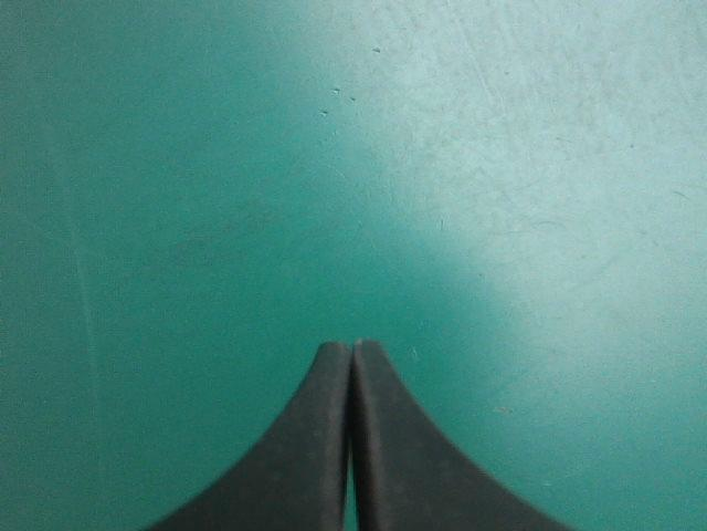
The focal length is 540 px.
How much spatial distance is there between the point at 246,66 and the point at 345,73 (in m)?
0.056

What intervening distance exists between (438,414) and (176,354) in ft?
0.483

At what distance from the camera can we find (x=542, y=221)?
276 mm

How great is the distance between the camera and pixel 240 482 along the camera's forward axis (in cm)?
6.8

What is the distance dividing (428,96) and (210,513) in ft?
0.842

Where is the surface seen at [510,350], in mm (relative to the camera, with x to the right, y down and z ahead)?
(82, 56, 277)

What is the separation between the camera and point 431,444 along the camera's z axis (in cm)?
7.8

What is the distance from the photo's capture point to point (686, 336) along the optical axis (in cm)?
26.2

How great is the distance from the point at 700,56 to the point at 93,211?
0.330m

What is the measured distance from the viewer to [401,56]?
0.954ft

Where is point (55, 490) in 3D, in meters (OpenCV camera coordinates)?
(-0.168, 0.145, 0.316)

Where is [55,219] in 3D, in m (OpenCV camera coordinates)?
(-0.172, -0.011, 0.324)

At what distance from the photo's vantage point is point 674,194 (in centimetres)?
26.5

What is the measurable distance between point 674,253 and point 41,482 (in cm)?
36.3

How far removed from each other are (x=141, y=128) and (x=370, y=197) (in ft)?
0.456

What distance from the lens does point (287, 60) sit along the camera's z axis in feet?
0.991

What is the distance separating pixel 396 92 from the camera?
29.1 centimetres

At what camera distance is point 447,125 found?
286mm
